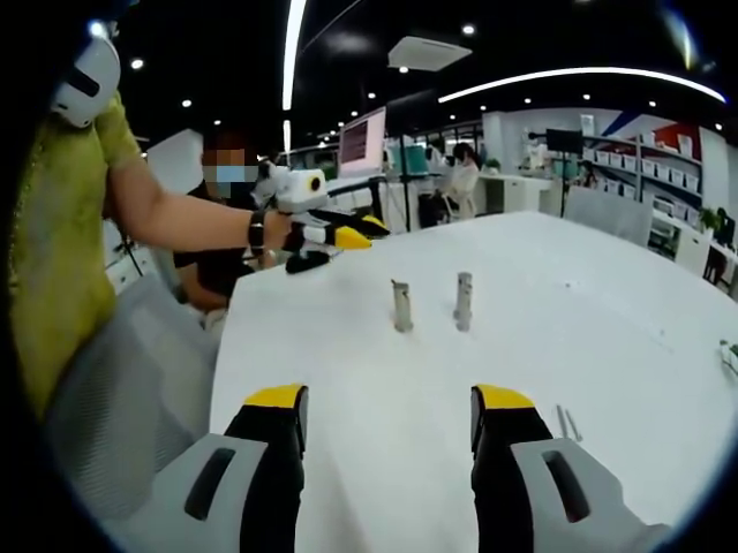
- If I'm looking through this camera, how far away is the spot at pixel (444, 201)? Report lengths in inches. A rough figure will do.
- Depth: 89 in.
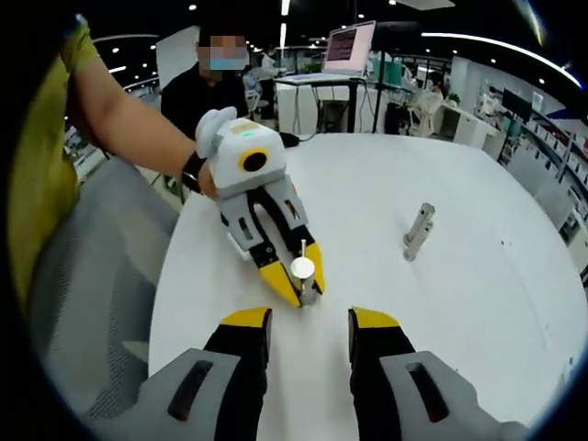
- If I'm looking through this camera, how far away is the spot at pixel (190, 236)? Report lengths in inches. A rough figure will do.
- Depth: 10 in.
